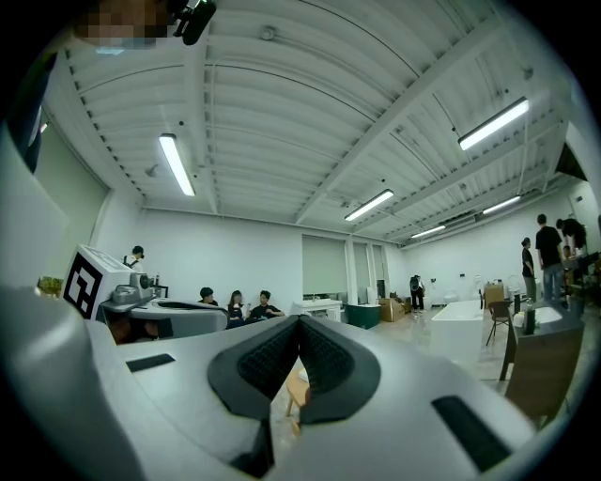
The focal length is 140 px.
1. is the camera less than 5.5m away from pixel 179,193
Yes
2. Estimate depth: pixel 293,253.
It's about 346.2cm away.
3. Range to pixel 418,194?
Maybe 233.3cm.
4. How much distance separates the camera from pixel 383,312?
About 357.9cm from the camera.
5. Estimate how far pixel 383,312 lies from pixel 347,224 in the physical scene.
About 281.0cm, straight-line.
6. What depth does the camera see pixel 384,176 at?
It's 205.7cm away.
